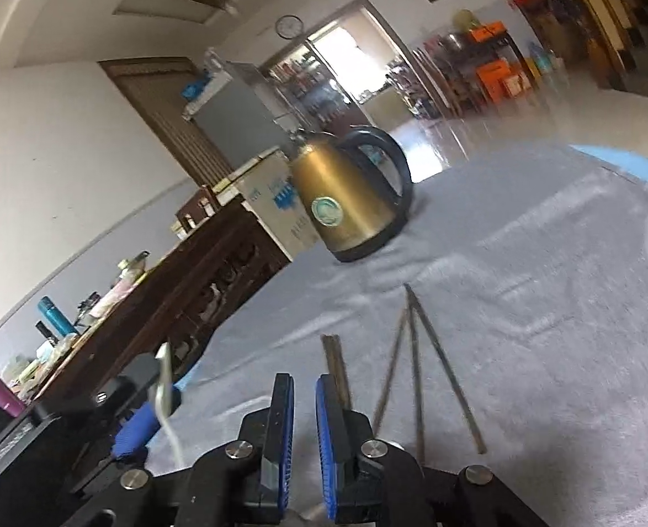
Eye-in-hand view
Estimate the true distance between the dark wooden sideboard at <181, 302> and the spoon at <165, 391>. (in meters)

Approximately 0.581 m.

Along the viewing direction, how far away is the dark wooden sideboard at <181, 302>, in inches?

Approximately 27.6 in.

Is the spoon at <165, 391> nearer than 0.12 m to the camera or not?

No.

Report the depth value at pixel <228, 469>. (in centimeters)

Approximately 7.0 cm.

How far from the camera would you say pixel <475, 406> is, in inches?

Approximately 8.7 in.

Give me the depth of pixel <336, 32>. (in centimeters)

Approximately 382.4 cm.

